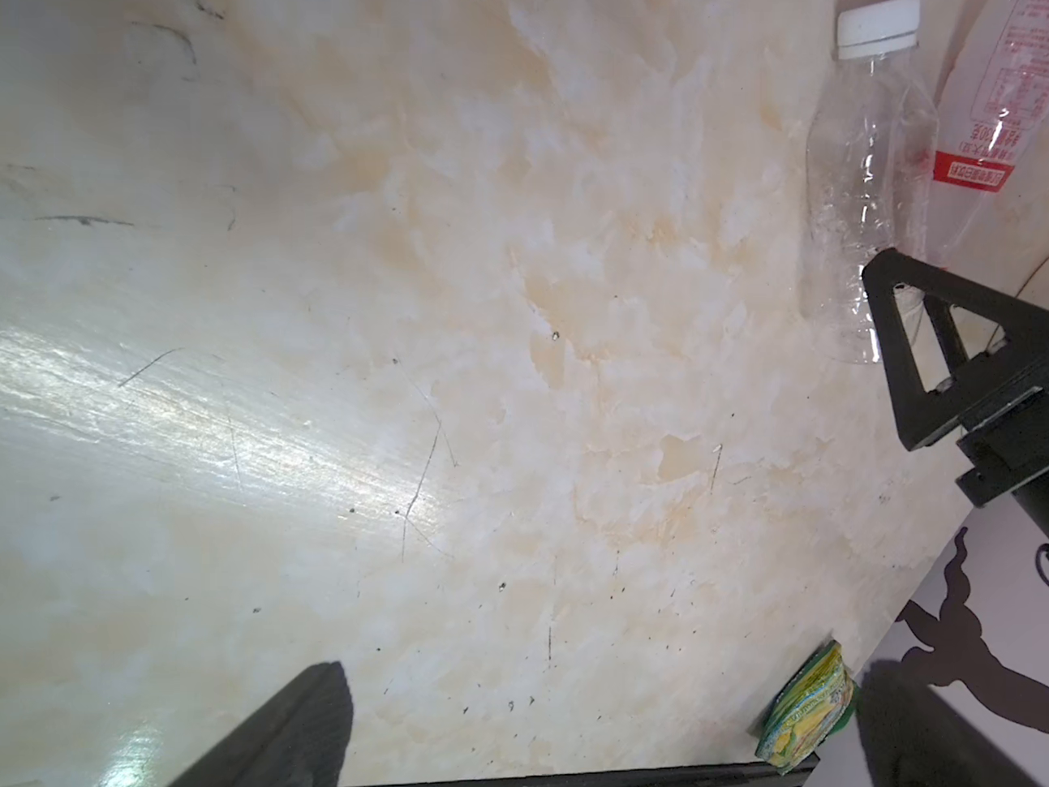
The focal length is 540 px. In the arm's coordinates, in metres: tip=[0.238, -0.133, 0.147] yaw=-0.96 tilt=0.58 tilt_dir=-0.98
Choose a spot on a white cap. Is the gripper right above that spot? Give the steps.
White cap: at (874, 30)
Spot straight below the gripper: (379, 379)
Offset right in the picture ≈ 0.218 m
Offset up in the picture ≈ 0.110 m
Picture right, in the arm's axes = (cos(yaw), sin(yaw)) = (cos(-0.96), sin(-0.96)) = (0.574, -0.819)
Picture up, in the arm's axes = (-sin(yaw), cos(yaw)) = (0.819, 0.574)
Move = offset right · picture right + offset up · picture up = 0.218 · (0.574, -0.819) + 0.110 · (0.819, 0.574) = (0.215, -0.115) m
New position = tip + move = (0.238, -0.133) + (0.215, -0.115) = (0.453, -0.248) m
Length of the move = √(0.215² + (-0.115)²) = 0.244 m
Lined up (within 0.02 m)? 0.244 ≥ 0.02, so no
